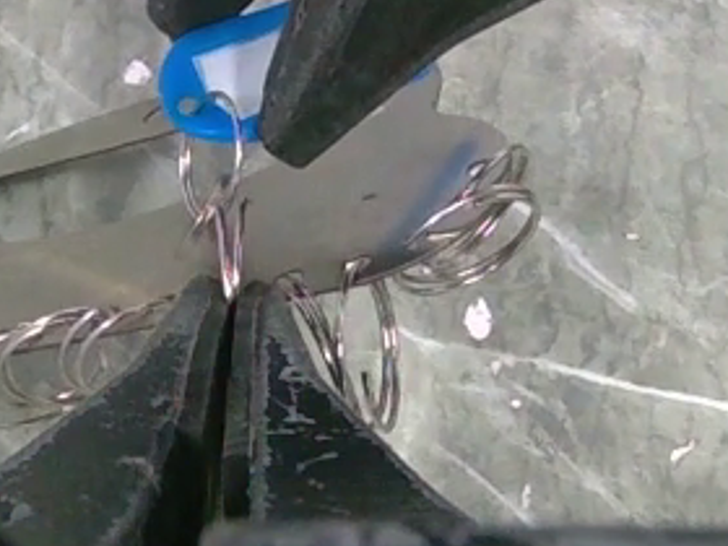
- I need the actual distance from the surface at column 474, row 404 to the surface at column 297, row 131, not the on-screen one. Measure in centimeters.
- 9.7 cm
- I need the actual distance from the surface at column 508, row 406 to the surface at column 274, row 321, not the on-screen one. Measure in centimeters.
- 11.4 cm
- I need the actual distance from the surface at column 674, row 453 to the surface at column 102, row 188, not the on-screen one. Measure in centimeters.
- 12.9 cm
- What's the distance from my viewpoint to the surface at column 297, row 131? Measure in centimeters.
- 14.9 cm
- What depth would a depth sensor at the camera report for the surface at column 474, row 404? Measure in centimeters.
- 22.9 cm
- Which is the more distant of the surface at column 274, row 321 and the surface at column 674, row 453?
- The surface at column 674, row 453
